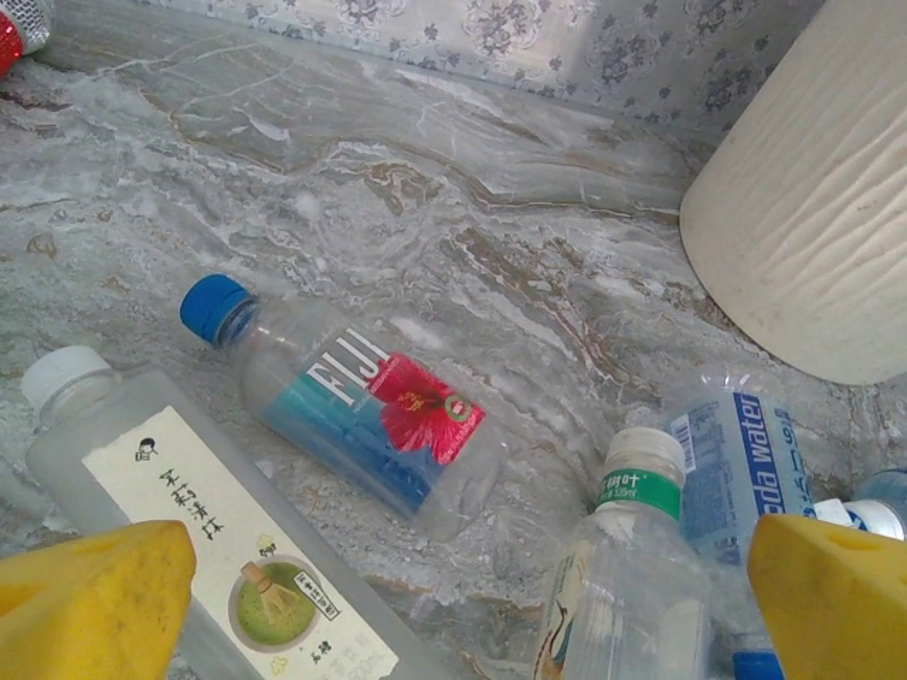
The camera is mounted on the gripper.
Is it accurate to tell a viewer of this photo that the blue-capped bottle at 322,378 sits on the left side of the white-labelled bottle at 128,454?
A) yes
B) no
B
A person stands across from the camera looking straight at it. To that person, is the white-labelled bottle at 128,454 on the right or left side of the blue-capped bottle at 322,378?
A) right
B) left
A
